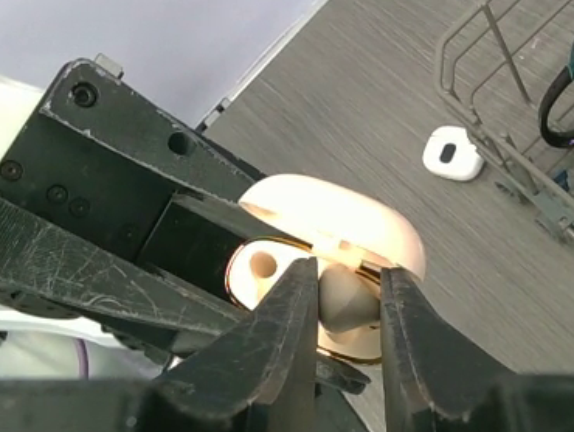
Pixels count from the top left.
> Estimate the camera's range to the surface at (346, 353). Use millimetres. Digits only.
155
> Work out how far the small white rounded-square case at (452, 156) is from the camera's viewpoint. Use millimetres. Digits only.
495
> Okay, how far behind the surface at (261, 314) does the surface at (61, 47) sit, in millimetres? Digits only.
546
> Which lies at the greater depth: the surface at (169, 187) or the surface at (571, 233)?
surface at (571, 233)
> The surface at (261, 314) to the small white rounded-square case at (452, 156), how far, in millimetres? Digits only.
418
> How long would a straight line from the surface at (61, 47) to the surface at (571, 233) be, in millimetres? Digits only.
534
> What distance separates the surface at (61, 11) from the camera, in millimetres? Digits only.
630
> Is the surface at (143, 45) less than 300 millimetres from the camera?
no
